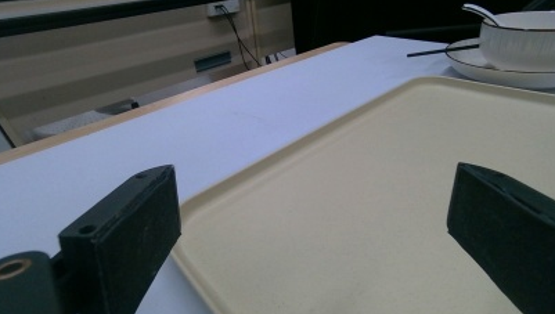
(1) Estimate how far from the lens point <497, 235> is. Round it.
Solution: 8 cm.
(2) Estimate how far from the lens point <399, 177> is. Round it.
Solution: 24 cm.
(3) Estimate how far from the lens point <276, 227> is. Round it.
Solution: 21 cm.
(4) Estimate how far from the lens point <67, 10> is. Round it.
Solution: 81 cm.
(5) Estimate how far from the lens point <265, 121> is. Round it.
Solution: 35 cm.
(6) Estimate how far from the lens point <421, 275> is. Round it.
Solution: 16 cm.
